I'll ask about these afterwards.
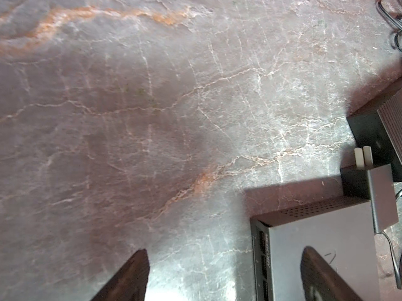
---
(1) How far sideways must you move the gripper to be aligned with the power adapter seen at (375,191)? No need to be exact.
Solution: right: 12 centimeters
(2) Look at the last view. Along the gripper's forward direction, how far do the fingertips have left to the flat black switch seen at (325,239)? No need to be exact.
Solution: around 4 centimeters
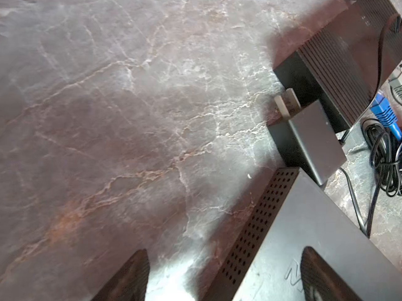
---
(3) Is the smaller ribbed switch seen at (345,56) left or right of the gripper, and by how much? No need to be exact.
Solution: right: 10 centimeters
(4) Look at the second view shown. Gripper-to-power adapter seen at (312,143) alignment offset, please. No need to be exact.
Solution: right: 6 centimeters, up: 2 centimeters
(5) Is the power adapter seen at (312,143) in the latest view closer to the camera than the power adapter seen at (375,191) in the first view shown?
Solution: yes
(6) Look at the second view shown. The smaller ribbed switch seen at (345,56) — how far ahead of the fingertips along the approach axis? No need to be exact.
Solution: around 11 centimeters
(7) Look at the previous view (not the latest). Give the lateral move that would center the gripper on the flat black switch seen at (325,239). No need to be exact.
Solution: right: 7 centimeters
